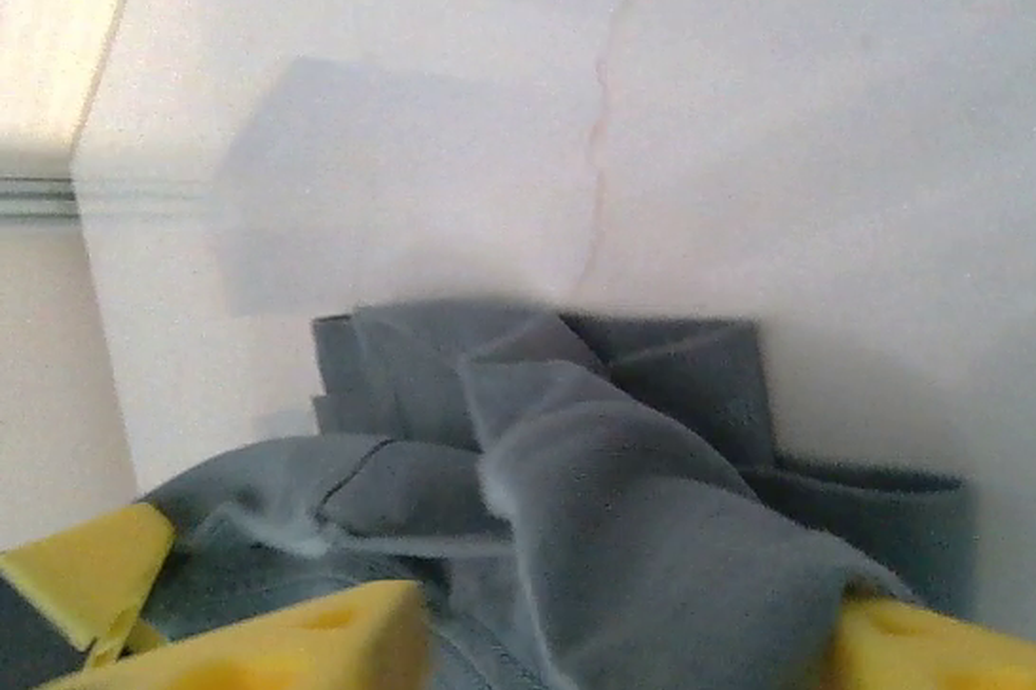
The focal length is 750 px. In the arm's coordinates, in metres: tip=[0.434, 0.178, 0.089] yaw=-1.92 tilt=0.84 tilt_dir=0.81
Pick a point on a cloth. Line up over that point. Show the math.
Cloth: pixel (630, 569)
Spot straight below the gripper: (614, 618)
Error right in the picture: about -0.004 m
Error up in the picture: about 0.003 m
Picture right, in the arm's axes = (cos(yaw), sin(yaw)) = (cos(-1.92), sin(-1.92)) = (-0.342, -0.940)
Picture up, in the arm's axes = (-sin(yaw), cos(yaw)) = (0.940, -0.342)
Move = error right * picture right + error up * picture up = -0.004 * (-0.342, -0.940) + 0.003 * (0.940, -0.342) = (0.004, 0.003) m
Target = tip + move = (0.434, 0.178) + (0.004, 0.003) = (0.438, 0.181) m
Distance to move = sqrt(0.004^2 + 0.003^2) = 0.005 m
Lined up to begin with (within 0.02 m)? 0.005 < 0.02, so yes
